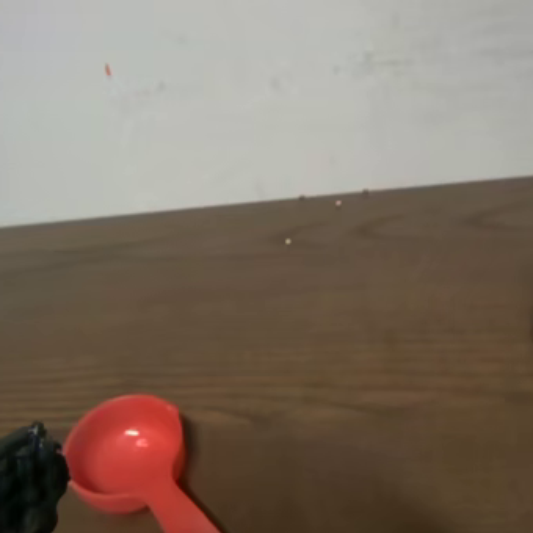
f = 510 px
### Is the scoop at (137, 461) on the left or right of the gripper as seen in the photo?
For the scoop at (137, 461), it's left.

### How far is the scoop at (137, 461) beyond where the jaws currently end, along the gripper axis?
Looks like 14.5 centimetres.

